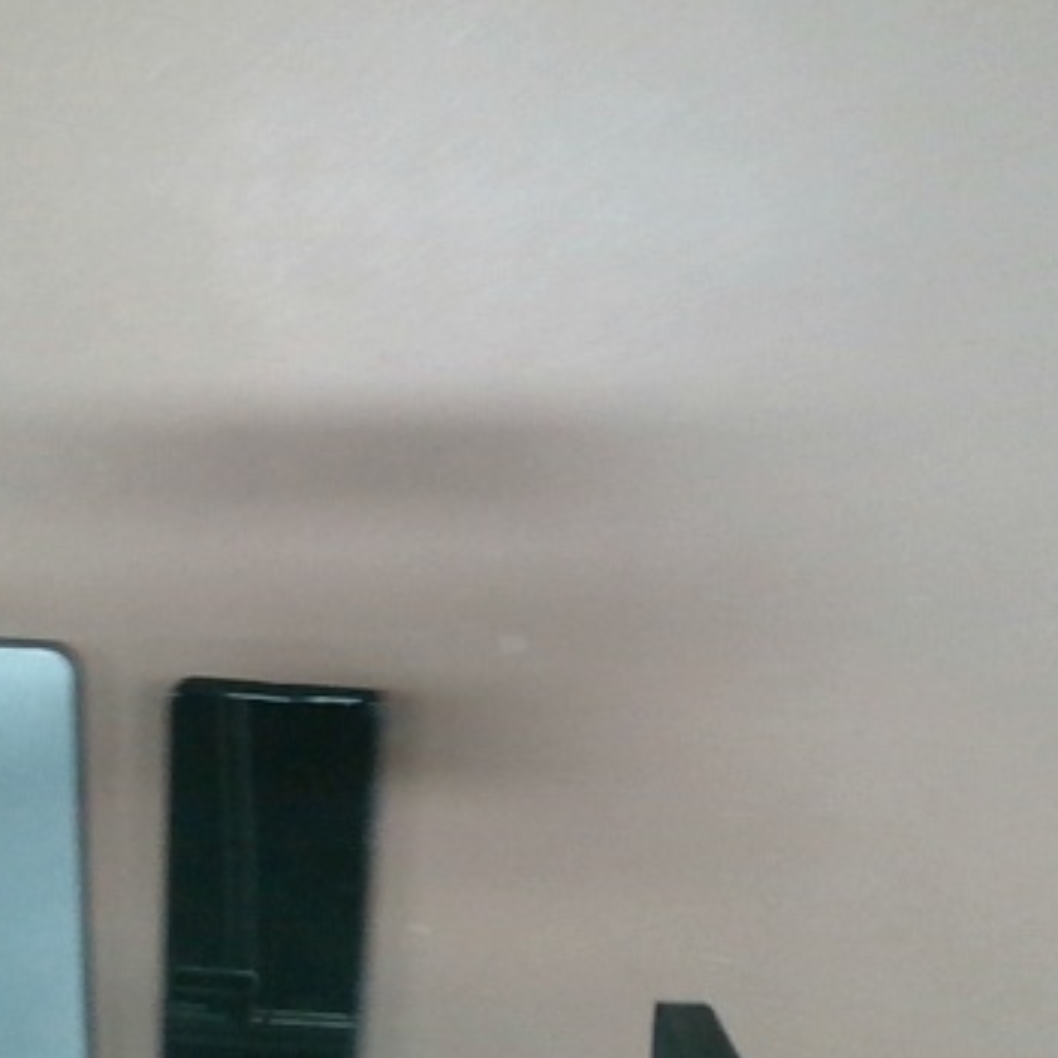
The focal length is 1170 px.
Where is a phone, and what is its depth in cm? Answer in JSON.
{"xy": [269, 896], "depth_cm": 40.3}
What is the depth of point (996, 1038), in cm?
41.5
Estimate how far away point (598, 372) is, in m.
0.36
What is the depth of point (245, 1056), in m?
0.42
